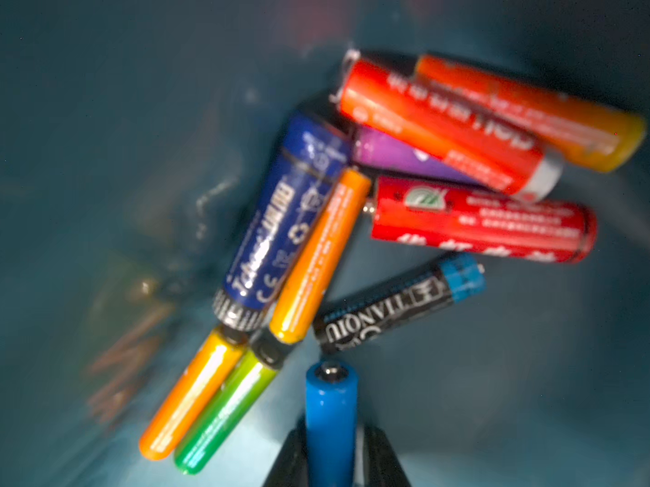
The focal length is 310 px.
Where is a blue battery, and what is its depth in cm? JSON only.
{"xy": [310, 162], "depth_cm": 6.2}
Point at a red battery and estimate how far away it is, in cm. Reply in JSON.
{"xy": [432, 213], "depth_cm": 6.7}
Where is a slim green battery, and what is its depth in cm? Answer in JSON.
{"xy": [246, 383], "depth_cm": 8.2}
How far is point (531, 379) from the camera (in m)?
0.088
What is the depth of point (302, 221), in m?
0.067
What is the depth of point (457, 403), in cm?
9.0
